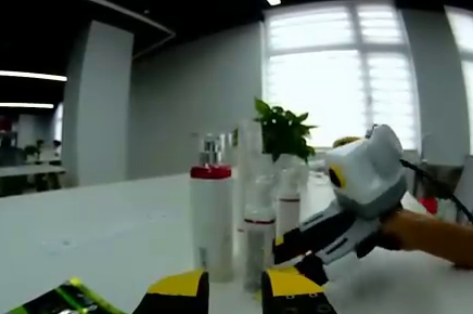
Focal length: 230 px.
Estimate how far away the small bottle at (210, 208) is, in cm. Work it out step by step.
Actual size ≈ 4.3 cm
Edges: (191, 209), (231, 208)
Size in the image = √((231 - 191)² + (209 - 208)²) = 40 px
Distance = focal length × actual size / size in the image = 230 × 4.3 / 40 = 24.7 cm
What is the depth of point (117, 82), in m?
2.496
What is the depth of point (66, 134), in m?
2.280
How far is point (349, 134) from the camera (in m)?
2.049
